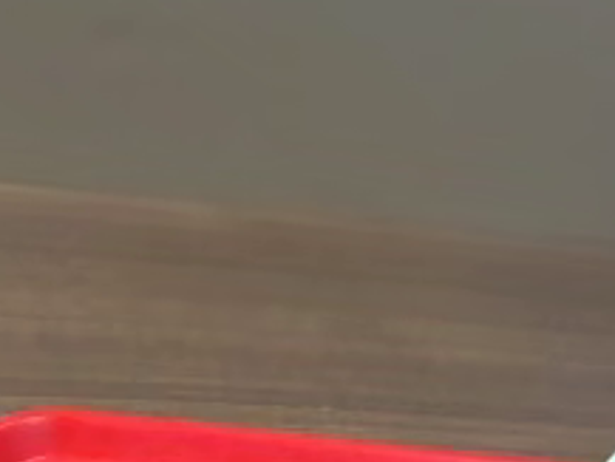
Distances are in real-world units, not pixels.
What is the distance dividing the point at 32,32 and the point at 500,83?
0.307 meters

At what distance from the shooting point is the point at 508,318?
579mm

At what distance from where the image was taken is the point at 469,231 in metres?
0.691

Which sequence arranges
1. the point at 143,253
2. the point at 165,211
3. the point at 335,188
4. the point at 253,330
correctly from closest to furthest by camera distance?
the point at 253,330
the point at 143,253
the point at 165,211
the point at 335,188

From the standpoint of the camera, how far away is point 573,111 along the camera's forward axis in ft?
2.222

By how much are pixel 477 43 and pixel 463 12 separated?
24 millimetres

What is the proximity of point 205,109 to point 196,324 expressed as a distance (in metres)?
0.178

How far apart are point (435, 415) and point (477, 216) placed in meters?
0.262

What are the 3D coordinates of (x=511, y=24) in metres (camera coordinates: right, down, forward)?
(0.123, -0.130, 0.635)

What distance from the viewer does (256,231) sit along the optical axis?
60.9 centimetres

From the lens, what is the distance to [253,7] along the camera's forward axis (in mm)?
587

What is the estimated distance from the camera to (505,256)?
2.176 ft

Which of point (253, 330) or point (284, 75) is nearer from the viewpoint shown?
point (253, 330)

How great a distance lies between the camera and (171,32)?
581mm

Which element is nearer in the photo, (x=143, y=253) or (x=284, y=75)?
(x=143, y=253)

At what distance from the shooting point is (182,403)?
420mm

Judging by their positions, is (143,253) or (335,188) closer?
(143,253)

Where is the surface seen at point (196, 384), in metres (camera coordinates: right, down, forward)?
(-0.053, 0.073, 0.438)

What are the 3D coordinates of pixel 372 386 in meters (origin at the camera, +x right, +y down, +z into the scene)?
(0.030, 0.078, 0.474)

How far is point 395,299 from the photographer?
0.568 metres

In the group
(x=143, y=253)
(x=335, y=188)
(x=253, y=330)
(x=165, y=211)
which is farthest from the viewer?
(x=335, y=188)

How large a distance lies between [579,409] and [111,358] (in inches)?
9.38
